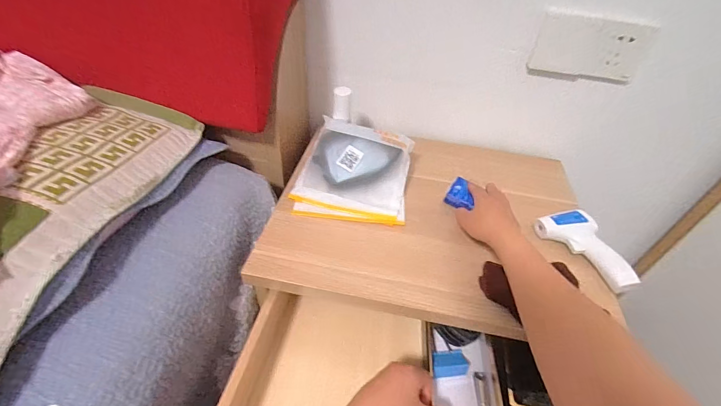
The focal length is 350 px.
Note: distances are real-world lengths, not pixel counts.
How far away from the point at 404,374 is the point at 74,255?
14.96 inches

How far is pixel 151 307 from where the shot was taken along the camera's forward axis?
0.390 metres

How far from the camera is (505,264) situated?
39.7cm

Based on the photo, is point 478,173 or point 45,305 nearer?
point 45,305

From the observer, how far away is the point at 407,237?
52.5cm

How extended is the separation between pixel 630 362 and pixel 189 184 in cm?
54.6

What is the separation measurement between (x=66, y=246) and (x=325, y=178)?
335 mm

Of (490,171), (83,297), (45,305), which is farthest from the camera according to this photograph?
(490,171)

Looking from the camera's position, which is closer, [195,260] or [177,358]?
[177,358]

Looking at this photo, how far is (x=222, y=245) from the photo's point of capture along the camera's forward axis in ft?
1.555

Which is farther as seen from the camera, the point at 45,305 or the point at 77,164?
the point at 77,164

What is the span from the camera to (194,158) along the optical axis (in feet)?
1.713

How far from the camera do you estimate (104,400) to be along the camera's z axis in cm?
33.1

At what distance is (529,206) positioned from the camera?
0.584 meters

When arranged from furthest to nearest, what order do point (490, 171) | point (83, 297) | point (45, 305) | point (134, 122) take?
point (490, 171) > point (134, 122) > point (83, 297) > point (45, 305)

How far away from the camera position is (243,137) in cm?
61.3

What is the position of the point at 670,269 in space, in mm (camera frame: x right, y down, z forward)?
(629, 136, 709)

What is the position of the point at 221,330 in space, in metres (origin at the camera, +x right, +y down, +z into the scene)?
(-0.192, 0.176, 0.481)

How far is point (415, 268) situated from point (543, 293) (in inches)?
7.52

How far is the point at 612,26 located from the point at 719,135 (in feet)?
1.089

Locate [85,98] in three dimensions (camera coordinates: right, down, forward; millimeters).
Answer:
(-375, -143, 476)

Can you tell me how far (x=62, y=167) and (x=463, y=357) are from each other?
575 mm

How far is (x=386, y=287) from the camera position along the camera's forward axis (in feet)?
1.532
